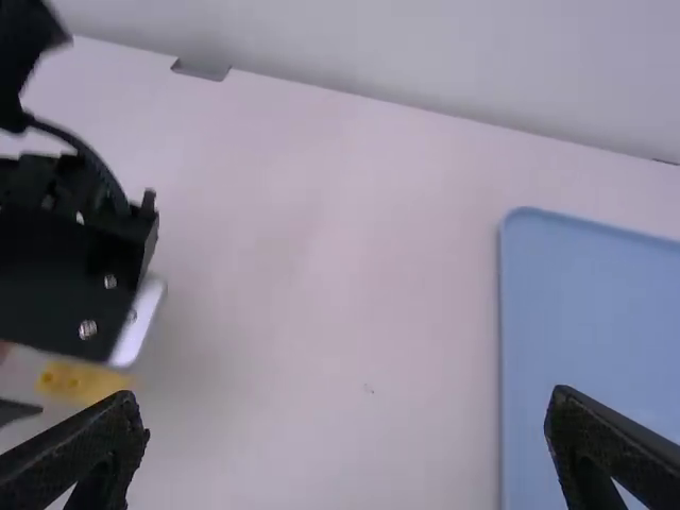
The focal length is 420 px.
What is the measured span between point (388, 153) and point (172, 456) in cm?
33.8

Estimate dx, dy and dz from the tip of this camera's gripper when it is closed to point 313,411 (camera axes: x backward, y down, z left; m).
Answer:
(-0.191, 0.069, 0.019)

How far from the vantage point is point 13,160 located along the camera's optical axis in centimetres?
18.7

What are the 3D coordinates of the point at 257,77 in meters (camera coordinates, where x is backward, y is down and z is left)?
(-0.497, -0.219, 0.100)

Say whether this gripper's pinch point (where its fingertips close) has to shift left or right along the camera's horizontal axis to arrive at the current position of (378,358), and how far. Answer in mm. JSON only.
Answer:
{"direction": "right", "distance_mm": 27}

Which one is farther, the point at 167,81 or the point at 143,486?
the point at 167,81

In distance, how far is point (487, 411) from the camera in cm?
29.8

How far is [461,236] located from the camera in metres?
0.389

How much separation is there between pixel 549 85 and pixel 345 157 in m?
0.247

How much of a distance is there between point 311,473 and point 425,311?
148mm

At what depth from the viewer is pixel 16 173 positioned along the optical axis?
17.9 centimetres

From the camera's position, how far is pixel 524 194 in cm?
43.2

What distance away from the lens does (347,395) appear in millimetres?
294

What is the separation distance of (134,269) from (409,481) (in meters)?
0.214

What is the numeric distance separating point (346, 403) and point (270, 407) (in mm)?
53

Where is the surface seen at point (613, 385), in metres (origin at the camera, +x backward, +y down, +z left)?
(-0.319, 0.097, -0.210)

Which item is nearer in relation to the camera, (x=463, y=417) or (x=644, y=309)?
(x=463, y=417)

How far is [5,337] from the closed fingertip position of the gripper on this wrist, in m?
0.139

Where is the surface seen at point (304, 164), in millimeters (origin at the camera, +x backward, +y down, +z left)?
(-420, -97, 37)

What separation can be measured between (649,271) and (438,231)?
0.665 feet

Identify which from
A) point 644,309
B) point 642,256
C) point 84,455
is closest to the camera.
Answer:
point 84,455

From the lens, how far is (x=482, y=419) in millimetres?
295

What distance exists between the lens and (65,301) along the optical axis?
0.521 ft

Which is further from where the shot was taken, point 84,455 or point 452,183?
point 452,183

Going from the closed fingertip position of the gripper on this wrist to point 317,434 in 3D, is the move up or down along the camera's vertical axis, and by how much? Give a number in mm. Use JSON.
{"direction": "down", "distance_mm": 81}

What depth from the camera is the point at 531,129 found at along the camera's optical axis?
0.509m

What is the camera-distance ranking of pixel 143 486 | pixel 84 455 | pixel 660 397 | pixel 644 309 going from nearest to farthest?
pixel 84 455 < pixel 143 486 < pixel 660 397 < pixel 644 309
